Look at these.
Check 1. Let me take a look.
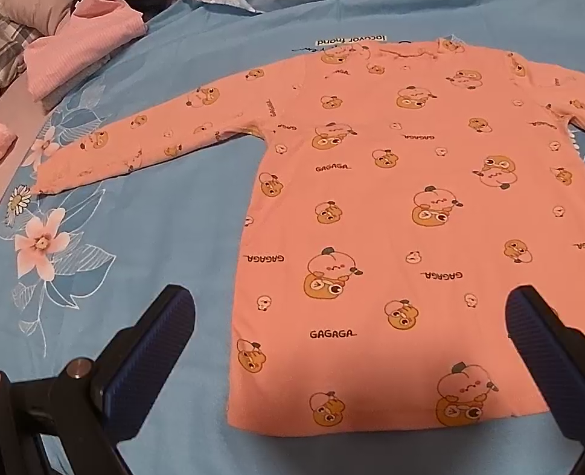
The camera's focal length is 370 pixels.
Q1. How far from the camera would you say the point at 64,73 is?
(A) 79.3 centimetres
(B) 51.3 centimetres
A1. B

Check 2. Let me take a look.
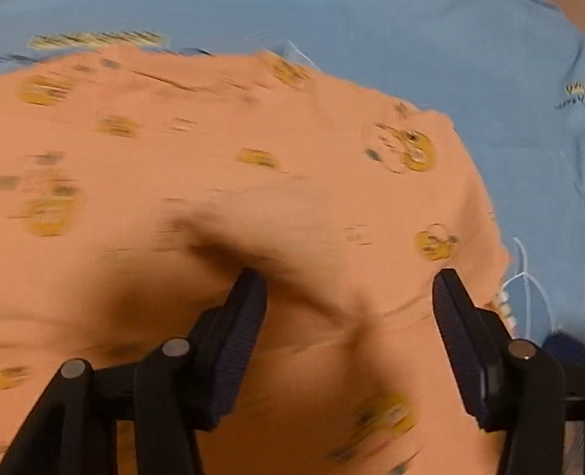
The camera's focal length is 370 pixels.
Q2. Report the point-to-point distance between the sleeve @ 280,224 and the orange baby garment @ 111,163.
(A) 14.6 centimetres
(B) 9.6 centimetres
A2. B

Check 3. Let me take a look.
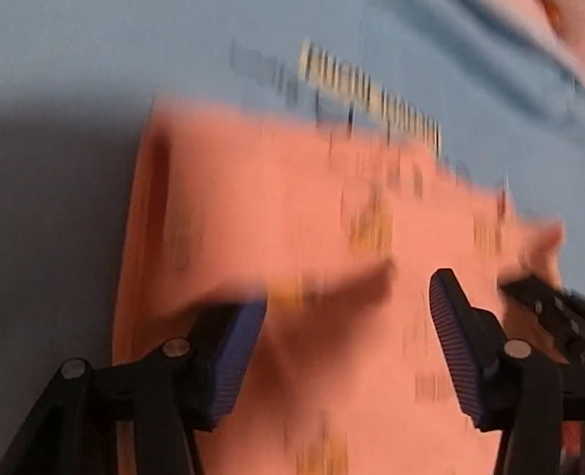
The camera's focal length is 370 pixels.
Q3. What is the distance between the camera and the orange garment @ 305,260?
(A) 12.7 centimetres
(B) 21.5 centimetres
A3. A

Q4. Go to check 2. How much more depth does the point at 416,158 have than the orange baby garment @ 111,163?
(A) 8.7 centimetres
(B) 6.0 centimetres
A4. B

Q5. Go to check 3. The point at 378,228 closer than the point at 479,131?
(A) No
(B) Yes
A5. B

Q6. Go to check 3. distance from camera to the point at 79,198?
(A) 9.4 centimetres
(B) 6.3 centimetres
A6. A

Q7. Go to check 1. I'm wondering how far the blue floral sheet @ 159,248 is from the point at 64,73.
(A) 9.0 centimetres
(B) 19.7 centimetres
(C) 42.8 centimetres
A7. C

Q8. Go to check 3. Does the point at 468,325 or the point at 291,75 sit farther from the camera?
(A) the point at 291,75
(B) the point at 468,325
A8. A

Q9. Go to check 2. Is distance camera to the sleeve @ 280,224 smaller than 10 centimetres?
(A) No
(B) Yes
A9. A

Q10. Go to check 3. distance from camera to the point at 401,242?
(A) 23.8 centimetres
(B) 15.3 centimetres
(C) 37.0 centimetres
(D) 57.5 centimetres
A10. B

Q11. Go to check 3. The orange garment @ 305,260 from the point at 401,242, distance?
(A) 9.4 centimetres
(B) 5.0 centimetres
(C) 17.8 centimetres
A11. B

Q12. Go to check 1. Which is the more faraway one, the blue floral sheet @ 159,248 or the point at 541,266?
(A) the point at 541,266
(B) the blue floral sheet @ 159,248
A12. B

